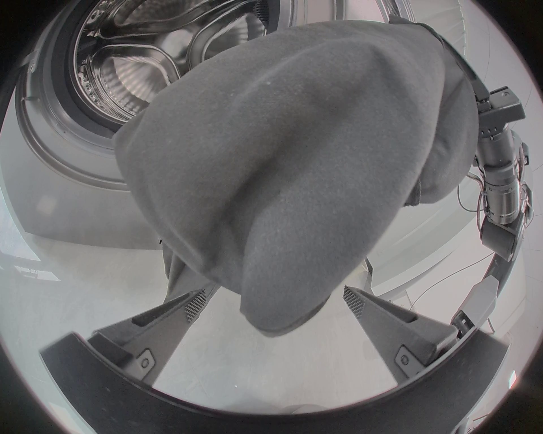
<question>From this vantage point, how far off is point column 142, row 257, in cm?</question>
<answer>Close to 32.0 cm.</answer>
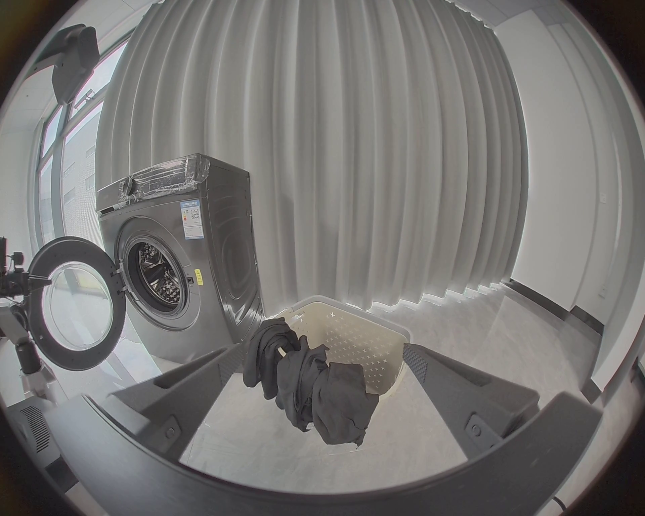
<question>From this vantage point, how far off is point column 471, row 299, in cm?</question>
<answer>Close to 112.7 cm.</answer>
